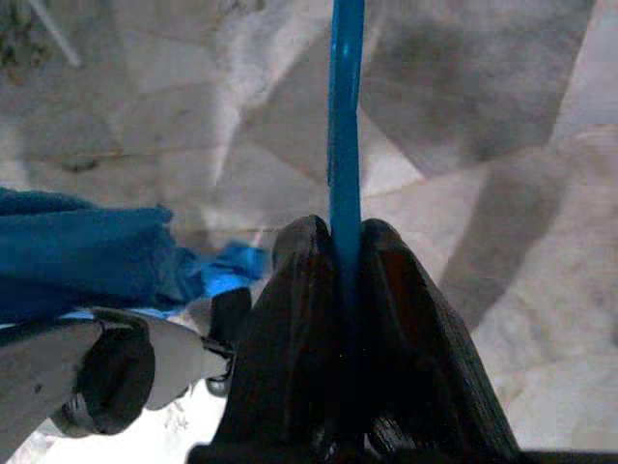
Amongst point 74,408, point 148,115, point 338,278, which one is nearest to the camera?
point 338,278

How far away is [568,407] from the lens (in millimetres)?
601

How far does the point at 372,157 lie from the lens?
663 millimetres

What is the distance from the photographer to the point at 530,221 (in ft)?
2.048

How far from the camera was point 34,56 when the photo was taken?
33.85 inches

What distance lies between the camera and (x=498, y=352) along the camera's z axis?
0.619 metres

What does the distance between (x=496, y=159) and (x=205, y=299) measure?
1.746 ft

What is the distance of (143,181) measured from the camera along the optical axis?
71.9cm

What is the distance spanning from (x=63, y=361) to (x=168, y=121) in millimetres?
562

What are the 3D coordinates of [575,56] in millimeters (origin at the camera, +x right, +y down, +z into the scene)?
(425, -277, 632)

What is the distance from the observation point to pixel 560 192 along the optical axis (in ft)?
2.035

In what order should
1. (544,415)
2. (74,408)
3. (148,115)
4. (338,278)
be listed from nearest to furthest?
(338,278)
(74,408)
(544,415)
(148,115)

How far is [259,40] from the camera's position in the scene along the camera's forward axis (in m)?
0.723

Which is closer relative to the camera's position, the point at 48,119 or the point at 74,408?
the point at 74,408

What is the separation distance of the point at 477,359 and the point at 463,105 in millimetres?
668

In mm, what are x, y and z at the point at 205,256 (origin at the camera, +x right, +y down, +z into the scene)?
(-185, 50, 671)

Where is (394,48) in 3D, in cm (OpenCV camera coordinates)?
(14.1, -31.1, 67.7)

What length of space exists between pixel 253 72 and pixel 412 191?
36.0 centimetres

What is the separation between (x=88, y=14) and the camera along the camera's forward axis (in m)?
0.847

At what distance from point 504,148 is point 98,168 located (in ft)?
2.417

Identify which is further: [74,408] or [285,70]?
[285,70]

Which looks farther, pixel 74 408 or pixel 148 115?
pixel 148 115

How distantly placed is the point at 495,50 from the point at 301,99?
33.5 cm
